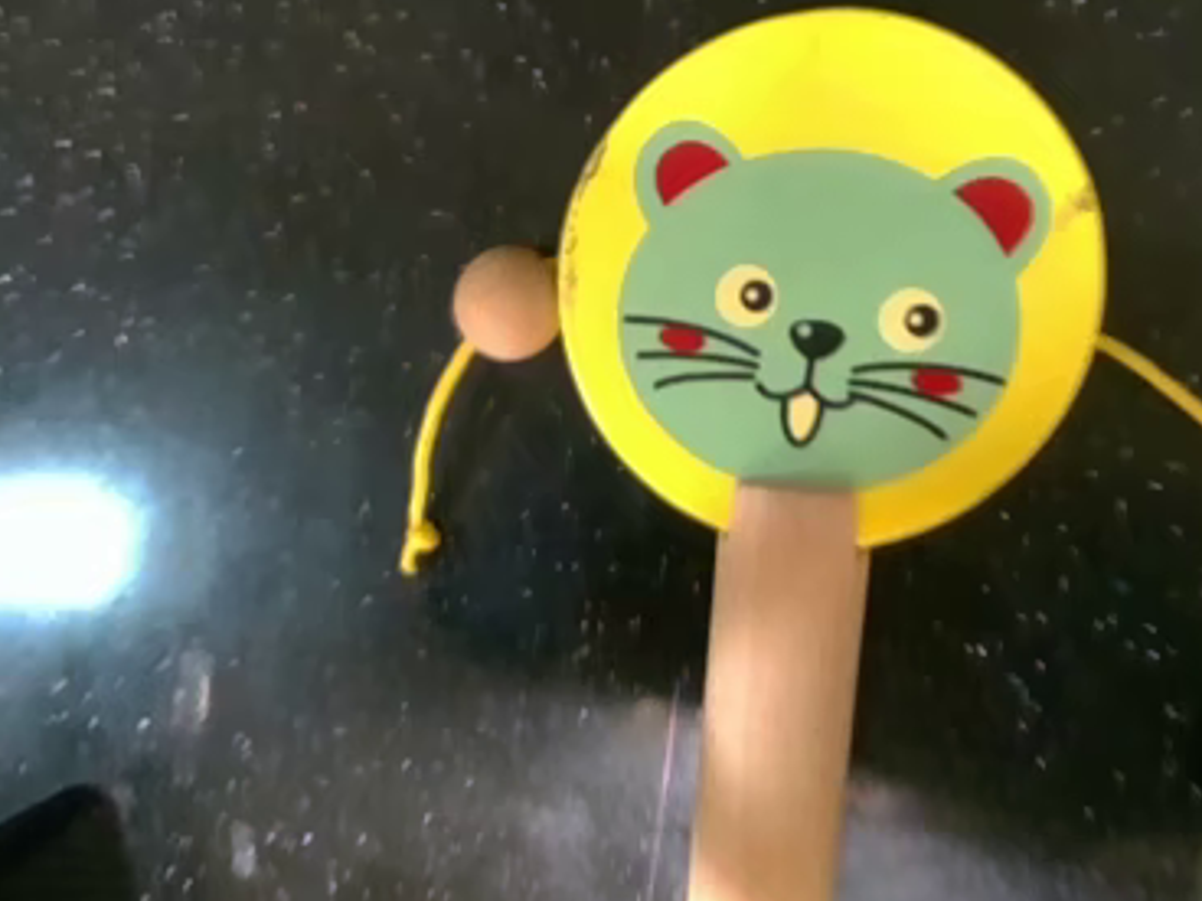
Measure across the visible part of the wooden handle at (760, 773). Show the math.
Real size ≈ 1.3 cm
Opposite edges: (700, 768), (843, 781)
Apparent size = sqrt((843 - 700)^2 + (781 - 768)^2) = 144 px
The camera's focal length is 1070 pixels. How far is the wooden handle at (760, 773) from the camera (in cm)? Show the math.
Distance = focal length * real size / apparent size = 1070 * 1.3 / 144 = 9.7 cm
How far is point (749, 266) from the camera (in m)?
0.092
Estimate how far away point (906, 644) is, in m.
0.112
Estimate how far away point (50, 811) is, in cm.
8.7
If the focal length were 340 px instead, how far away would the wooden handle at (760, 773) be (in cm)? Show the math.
Distance = focal length * real size / apparent size = 340 * 1.3 / 144 = 3.1 cm
